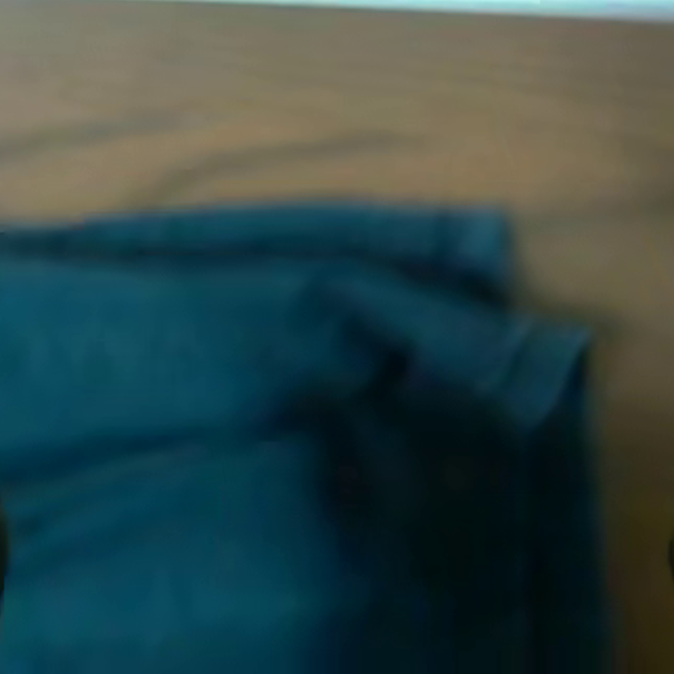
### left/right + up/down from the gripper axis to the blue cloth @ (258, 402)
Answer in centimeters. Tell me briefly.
You'd move 2.2 cm to the left and 3.7 cm down.

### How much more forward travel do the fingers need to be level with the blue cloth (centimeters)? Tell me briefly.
About 9.0 cm along the axis.

